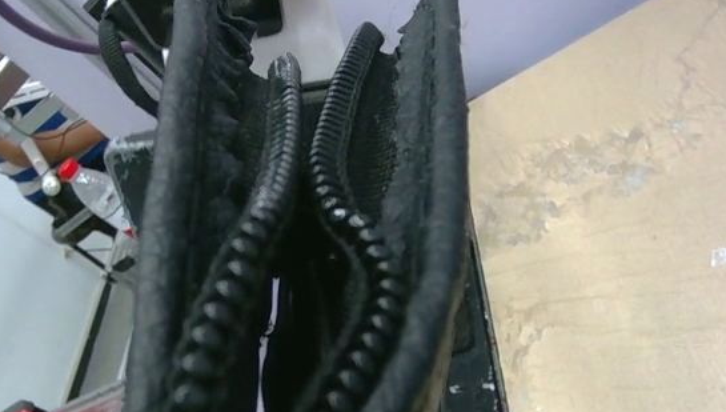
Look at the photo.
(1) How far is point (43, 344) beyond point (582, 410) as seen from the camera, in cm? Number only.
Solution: 221.2
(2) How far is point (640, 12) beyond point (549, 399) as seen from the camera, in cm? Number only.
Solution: 21.3
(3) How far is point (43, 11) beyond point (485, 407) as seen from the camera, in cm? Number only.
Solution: 22.4
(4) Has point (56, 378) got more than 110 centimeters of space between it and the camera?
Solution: yes
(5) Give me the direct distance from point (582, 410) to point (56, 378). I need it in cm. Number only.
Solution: 282.2
